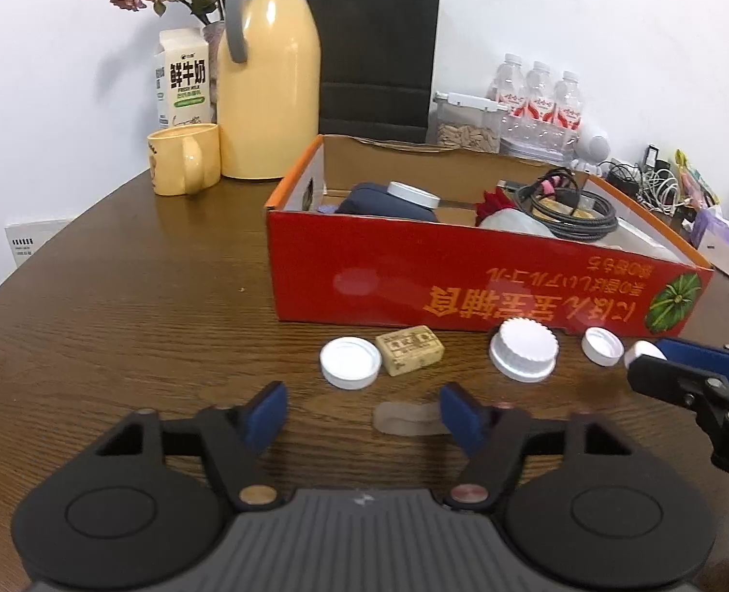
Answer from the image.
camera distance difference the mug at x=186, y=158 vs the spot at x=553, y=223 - 0.112 m
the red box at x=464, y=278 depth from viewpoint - 0.190 m
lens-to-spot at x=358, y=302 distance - 0.202 m
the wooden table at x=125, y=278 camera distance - 0.243 m
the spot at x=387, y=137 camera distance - 0.537 m
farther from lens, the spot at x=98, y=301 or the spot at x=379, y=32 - the spot at x=379, y=32
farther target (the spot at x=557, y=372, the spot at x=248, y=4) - the spot at x=248, y=4
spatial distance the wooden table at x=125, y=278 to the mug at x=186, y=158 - 0.167 m
